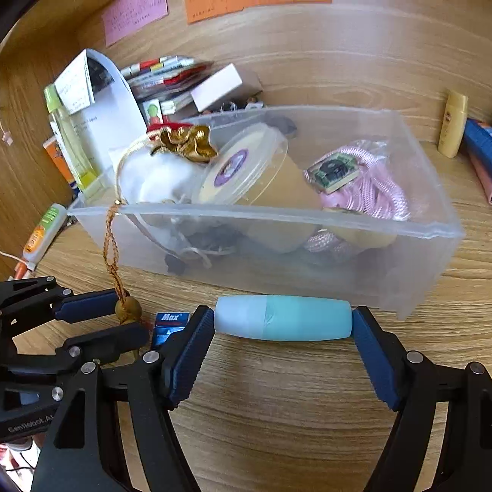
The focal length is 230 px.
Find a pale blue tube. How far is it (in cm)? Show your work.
Pixel: (283, 317)
Endpoints: (214, 315), (352, 321)
Apparent size = √((352 − 214)² + (321 − 315)²) = 138 px
True size ≈ 7.0 cm
Distance = focal length × true size / apparent size = 230 × 7.0 / 138 = 11.7 cm
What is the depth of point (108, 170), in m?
0.166
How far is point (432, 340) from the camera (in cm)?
11.6
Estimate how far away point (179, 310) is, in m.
0.151
